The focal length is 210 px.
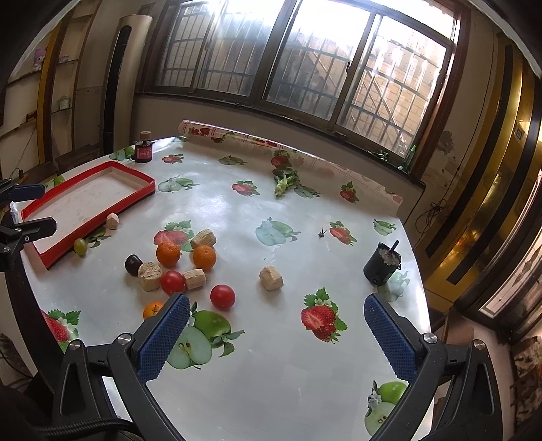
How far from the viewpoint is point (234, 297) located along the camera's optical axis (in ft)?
0.817

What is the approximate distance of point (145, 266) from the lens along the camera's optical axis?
0.748ft

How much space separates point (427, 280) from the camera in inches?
43.85

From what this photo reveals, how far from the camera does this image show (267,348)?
0.225 m

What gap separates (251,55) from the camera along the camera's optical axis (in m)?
1.253

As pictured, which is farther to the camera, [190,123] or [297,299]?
[190,123]

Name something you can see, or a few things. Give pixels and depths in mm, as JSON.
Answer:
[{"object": "black cup", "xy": [383, 265], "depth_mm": 347}]

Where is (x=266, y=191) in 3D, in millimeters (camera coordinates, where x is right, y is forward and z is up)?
(-26, 540, 111)

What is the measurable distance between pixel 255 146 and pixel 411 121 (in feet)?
4.213

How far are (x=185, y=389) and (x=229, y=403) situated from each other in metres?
0.048

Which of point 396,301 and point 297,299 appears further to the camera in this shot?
point 396,301

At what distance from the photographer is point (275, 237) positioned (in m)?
0.400

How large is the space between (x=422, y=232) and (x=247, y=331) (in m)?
1.547

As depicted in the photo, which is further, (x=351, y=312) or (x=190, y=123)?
(x=190, y=123)

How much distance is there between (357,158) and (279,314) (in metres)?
1.275

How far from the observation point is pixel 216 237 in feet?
1.150

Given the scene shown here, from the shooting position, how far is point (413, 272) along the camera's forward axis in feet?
1.224

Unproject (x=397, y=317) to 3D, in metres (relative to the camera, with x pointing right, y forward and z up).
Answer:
(0.054, 0.077, -0.038)
